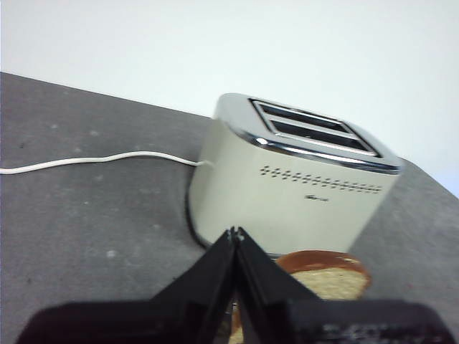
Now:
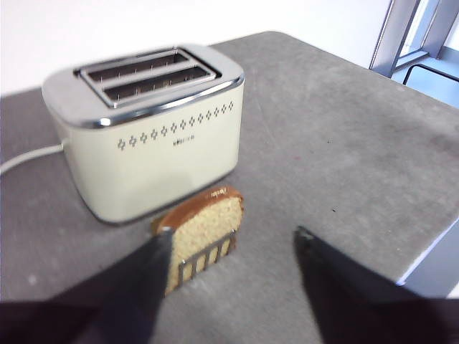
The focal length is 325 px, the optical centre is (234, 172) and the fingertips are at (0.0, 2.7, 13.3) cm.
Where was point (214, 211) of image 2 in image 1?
[336, 278]
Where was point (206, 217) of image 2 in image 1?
[326, 281]
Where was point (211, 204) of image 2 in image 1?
[340, 269]
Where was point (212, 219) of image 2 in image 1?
[328, 288]
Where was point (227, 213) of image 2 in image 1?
[346, 291]
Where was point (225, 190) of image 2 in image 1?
[359, 263]
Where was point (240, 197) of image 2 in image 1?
[369, 280]
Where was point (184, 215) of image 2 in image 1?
[308, 263]
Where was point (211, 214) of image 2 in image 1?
[332, 281]
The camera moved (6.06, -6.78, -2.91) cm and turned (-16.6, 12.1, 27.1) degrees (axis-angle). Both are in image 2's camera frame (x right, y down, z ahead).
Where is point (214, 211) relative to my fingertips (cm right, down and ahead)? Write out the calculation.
Match in image 1: (336, 278)
Lens distortion: small
With the camera's turn undone = (336, 278) rotated by (16.6, -12.1, -27.1) degrees = (277, 143)
Parallax in y = 143 - 211 = -68 px
Pixels from centre = 143 - 172 = -29 px
Depth = (focal length * move down - pixels from centre * move ahead) / parallax = (325 * (-6.78) - (-29) * (-2.91)) / (-68) = (-2203.5 - 84.39) / (-68) = -2287.89 / (-68) = 33.6 cm
Right of the camera = (x - centre x) * depth / focal length = (214 - 234) * 33.6 / 325 = -2.1 cm
Down from the camera = (y - centre y) * depth / focal length = (211 - 172) * 33.6 / 325 = 4.0 cm
From the fingertips = (right, down, depth) - fingertips = (-2.1, 4.0, 33.6) - (0.0, 2.7, 13.3) = (-2.1, 1.3, 20.3) cm
Would the fingertips close on that exact spot? no
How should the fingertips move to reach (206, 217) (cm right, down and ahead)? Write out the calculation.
Match in image 1: (326, 281)
Lens distortion: small
With the camera's turn undone = (326, 281) rotated by (16.6, -12.1, -27.1) degrees = (270, 150)
Parallax in y = 150 - 217 = -67 px
Pixels from centre = 150 - 172 = -22 px
Depth = (focal length * move down - pixels from centre * move ahead) / parallax = (325 * (-6.78) - (-22) * (-2.91)) / (-67) = (-2203.5 - 64.02) / (-67) = -2267.52 / (-67) = 33.8 cm
Right of the camera = (x - centre x) * depth / focal length = (206 - 234) * 33.8 / 325 = -2.9 cm
Down from the camera = (y - centre y) * depth / focal length = (217 - 172) * 33.8 / 325 = 4.7 cm
From the fingertips = (right, down, depth) - fingertips = (-2.9, 4.7, 33.8) - (0.0, 2.7, 13.3) = (-2.9, 2.0, 20.5) cm
Would the fingertips close on that exact spot? no
